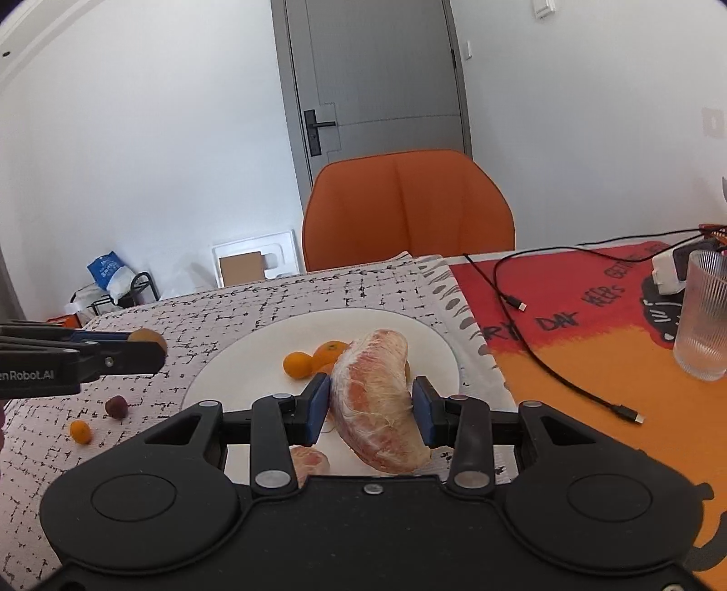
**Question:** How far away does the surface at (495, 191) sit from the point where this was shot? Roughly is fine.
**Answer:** roughly 28 in

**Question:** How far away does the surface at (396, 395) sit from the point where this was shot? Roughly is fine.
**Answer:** roughly 5 in

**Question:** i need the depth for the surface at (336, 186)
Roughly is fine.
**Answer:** roughly 28 in

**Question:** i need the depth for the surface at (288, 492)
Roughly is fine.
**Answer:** roughly 2 in

